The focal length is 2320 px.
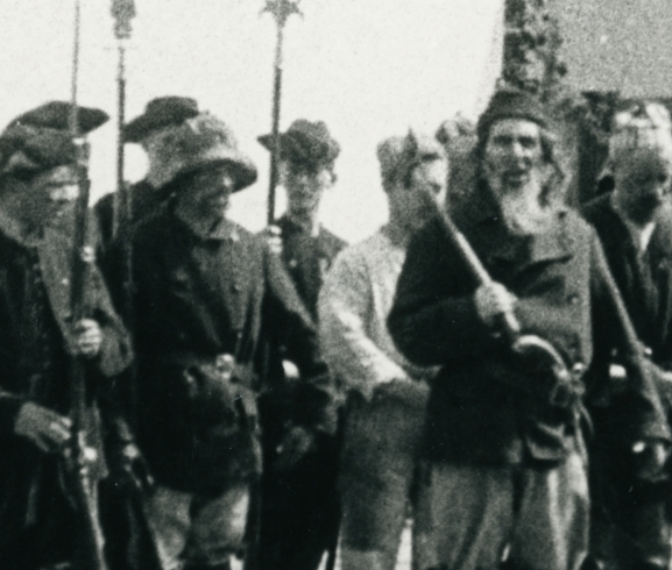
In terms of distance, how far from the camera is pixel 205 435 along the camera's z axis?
7.24 metres

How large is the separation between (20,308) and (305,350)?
118 centimetres

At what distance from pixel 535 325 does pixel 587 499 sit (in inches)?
22.7

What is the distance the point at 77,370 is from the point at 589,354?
5.07ft

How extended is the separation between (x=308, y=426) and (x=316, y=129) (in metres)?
1.12

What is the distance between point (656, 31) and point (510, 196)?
363 centimetres

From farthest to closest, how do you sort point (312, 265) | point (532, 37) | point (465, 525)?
point (532, 37), point (312, 265), point (465, 525)

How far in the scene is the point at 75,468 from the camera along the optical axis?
695 centimetres

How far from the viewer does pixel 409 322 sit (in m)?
6.83

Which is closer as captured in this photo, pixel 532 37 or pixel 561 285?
pixel 561 285

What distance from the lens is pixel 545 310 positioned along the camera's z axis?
22.5 feet

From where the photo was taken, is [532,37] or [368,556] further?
[532,37]

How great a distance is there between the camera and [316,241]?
8346mm

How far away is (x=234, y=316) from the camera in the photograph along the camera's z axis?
24.2 ft

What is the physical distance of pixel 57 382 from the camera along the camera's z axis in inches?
276

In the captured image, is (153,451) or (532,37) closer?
(153,451)

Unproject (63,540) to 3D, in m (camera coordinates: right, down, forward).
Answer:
(-0.82, 0.77, 7.01)

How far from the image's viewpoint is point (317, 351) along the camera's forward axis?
776 centimetres

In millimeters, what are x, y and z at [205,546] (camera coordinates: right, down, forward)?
(-411, 824, 7333)

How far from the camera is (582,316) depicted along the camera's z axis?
6.96 m

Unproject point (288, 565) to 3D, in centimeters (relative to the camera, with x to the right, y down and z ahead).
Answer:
(-17, 102, 842)

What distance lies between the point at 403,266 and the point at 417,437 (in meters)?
0.96

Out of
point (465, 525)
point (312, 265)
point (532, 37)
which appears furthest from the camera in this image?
point (532, 37)
